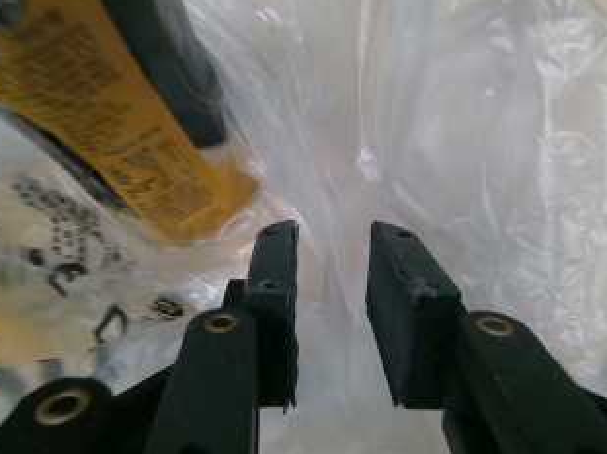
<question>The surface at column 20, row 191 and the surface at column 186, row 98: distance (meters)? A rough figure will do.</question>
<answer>Around 0.11 meters</answer>
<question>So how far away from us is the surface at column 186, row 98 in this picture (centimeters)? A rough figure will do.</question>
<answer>Around 10 centimeters</answer>
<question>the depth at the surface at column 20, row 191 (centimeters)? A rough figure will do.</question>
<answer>Around 17 centimeters</answer>
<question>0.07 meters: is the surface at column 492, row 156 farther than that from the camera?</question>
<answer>Yes</answer>
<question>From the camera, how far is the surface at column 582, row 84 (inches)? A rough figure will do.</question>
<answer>Around 7 inches</answer>
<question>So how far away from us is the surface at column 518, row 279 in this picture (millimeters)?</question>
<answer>Around 153 millimeters</answer>
